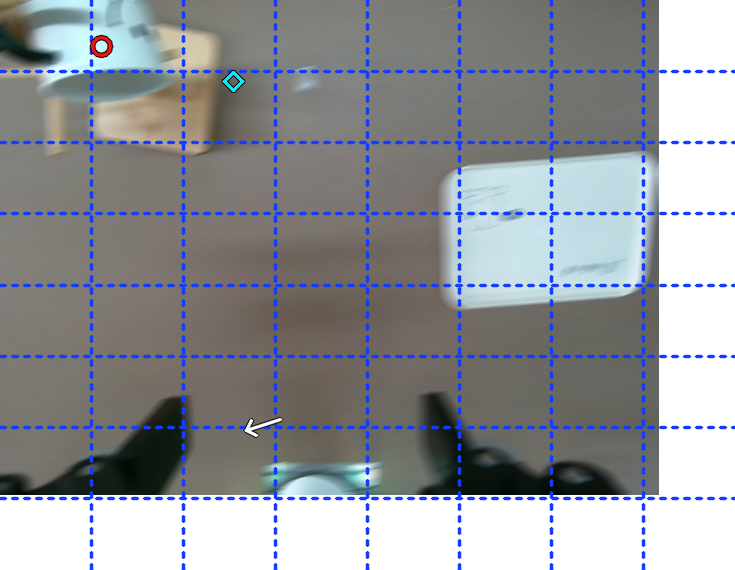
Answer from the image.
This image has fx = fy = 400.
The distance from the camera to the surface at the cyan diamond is 0.56 metres.
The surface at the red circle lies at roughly 0.28 metres from the camera.
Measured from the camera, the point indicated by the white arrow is 0.69 metres away.
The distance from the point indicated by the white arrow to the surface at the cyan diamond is 0.57 metres.
